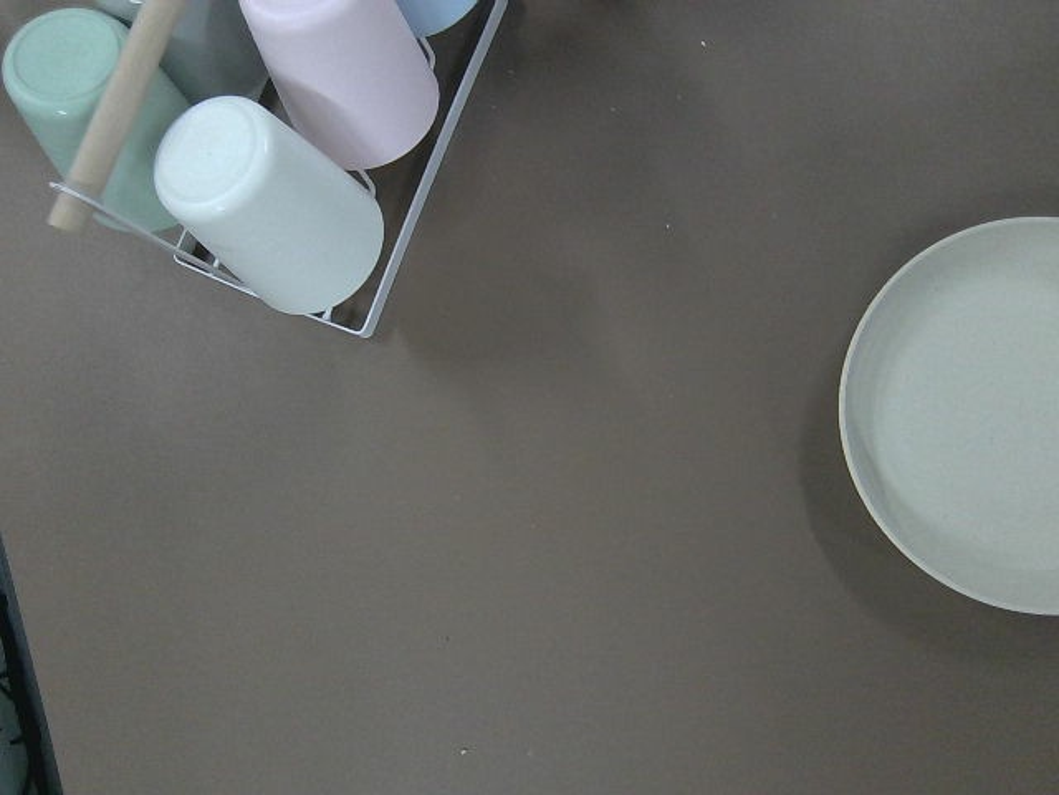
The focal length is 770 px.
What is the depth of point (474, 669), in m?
0.43
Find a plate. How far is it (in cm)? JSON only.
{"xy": [950, 373], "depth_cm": 41.5}
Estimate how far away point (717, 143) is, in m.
0.44
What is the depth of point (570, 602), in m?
0.43
